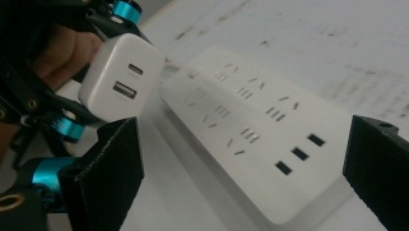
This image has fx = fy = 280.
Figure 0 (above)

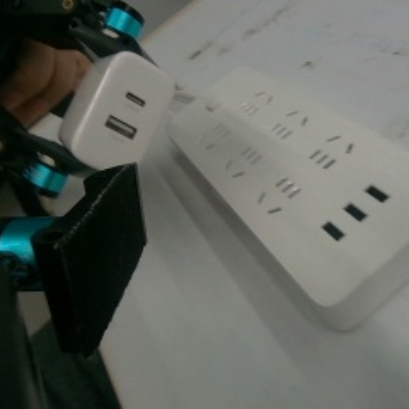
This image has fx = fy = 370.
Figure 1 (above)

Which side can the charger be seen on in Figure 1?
left
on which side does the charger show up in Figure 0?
left
